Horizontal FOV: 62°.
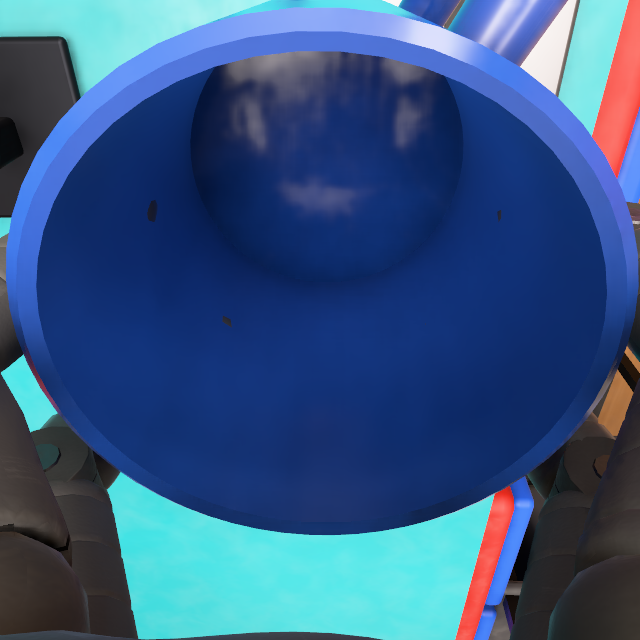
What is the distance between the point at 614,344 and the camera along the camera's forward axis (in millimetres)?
76

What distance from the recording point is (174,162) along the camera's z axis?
0.137 metres

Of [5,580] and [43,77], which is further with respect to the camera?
[43,77]

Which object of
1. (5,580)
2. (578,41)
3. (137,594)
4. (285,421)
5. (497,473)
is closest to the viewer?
(5,580)

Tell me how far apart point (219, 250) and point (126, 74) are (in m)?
0.102

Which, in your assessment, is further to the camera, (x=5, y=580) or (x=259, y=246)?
(x=259, y=246)

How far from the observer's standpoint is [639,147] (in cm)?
41.0

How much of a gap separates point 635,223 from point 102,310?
0.099m

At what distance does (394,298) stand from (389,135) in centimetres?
4.6

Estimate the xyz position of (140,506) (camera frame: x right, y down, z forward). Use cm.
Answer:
(-20.2, 21.0, 59.6)

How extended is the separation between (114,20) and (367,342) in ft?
0.975

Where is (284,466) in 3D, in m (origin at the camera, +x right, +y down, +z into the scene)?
(-0.008, 0.031, 0.113)

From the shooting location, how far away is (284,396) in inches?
5.09

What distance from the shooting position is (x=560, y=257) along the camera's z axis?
0.088 m

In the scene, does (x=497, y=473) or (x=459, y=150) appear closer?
(x=497, y=473)

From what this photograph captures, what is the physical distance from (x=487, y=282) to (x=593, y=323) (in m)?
0.045

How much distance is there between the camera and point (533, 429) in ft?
0.299

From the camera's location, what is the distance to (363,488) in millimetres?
108

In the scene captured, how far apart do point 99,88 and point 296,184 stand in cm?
10.0

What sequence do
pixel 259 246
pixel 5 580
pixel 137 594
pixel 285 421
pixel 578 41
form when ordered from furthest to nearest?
pixel 137 594
pixel 578 41
pixel 259 246
pixel 285 421
pixel 5 580

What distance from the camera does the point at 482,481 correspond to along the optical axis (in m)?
0.095

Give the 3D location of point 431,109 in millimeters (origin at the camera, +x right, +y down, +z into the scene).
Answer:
(30, -57, 144)

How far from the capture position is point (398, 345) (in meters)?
0.139
